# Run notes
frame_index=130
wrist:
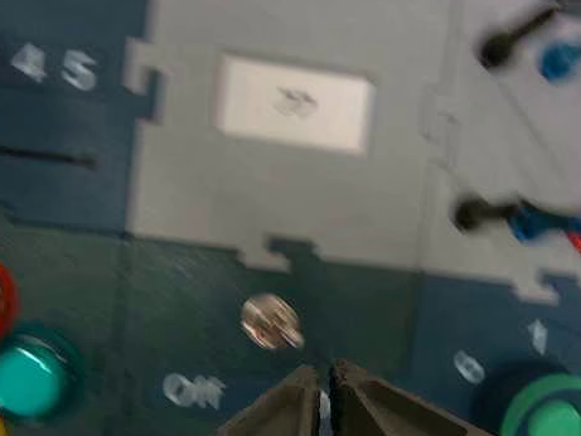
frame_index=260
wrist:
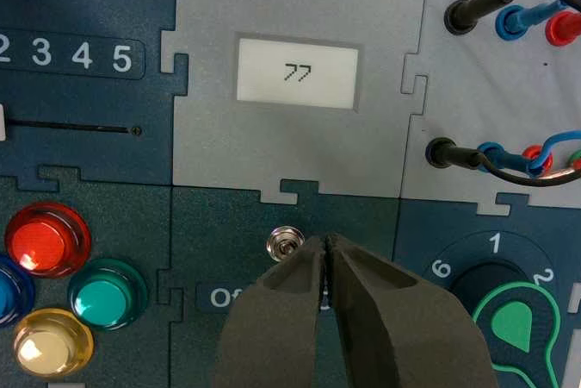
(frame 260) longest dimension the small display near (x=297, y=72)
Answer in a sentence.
Tip to tip, the small display near (x=297, y=72) measures about 4.8 centimeters.

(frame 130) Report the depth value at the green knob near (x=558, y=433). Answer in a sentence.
Along the camera's viewing axis, the green knob near (x=558, y=433) is 17.7 centimeters out.

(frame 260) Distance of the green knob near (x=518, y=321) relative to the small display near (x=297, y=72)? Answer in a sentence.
The direct distance between the small display near (x=297, y=72) and the green knob near (x=518, y=321) works out to 14.1 centimeters.

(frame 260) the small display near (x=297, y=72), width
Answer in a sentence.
The breadth of the small display near (x=297, y=72) is about 2.4 centimeters.

